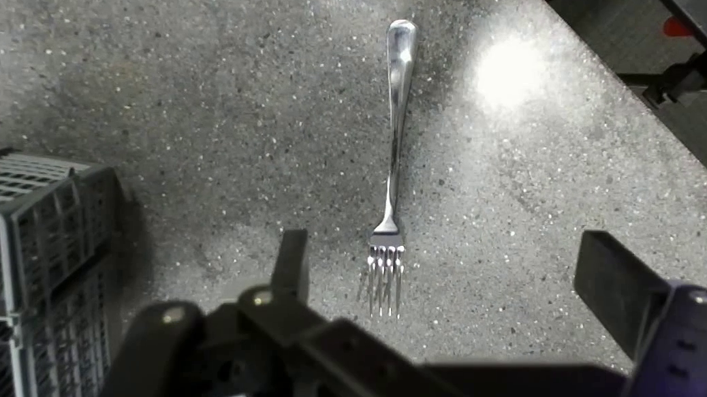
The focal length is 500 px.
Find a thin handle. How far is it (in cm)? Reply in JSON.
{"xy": [402, 29], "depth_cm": 32.4}
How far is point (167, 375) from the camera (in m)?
0.089
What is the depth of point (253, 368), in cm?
11.5
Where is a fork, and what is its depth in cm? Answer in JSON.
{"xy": [387, 242], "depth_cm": 36.3}
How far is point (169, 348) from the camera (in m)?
0.096
